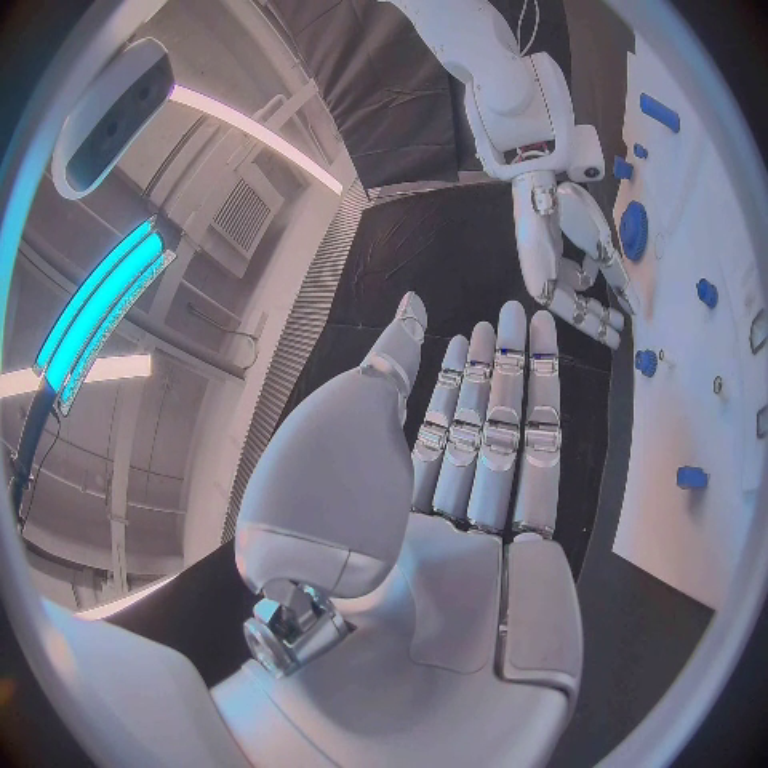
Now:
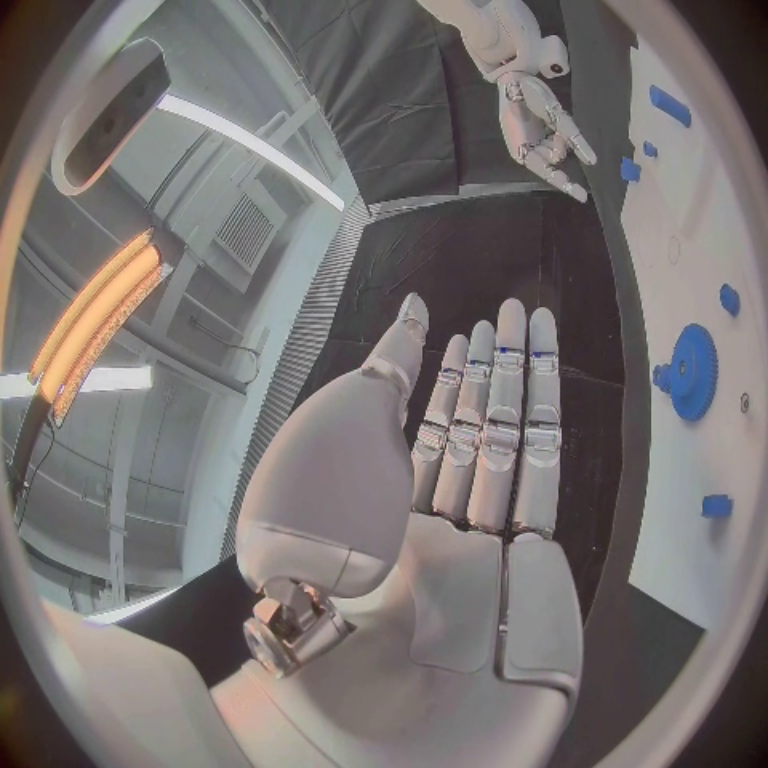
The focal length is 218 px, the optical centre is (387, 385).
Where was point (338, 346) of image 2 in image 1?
[336, 330]
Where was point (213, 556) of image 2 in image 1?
[214, 540]
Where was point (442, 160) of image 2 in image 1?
[442, 146]
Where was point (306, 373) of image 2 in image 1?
[304, 357]
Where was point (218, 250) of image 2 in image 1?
[215, 235]
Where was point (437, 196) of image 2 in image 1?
[436, 181]
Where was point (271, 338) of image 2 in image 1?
[269, 322]
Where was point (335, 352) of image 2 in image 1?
[333, 336]
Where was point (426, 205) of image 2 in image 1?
[425, 191]
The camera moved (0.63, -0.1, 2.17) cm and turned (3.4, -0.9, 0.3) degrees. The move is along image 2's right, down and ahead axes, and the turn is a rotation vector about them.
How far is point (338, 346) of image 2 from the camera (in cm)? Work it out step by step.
In image 1: (336, 330)
Lens distortion: too large to triangulate
Estimated depth ~ 114.6 cm
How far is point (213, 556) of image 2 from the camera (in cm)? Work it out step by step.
In image 1: (214, 540)
Lens distortion: too large to triangulate
Estimated depth ~ 121.8 cm
